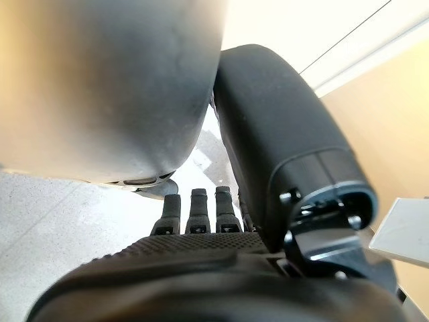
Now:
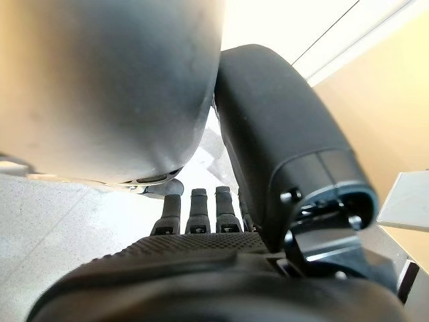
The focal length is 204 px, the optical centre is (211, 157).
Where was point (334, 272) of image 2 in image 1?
on the gripper
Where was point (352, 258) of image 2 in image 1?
on the gripper
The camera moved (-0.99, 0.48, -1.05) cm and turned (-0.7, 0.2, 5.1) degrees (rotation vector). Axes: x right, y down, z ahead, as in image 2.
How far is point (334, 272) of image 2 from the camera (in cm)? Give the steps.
Match in image 1: it moves with the camera, so can't triangulate
Estimated depth ≈ 4.5 cm
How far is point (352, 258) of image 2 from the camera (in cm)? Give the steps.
Match in image 1: it moves with the camera, so can't triangulate
Estimated depth ≈ 4.4 cm
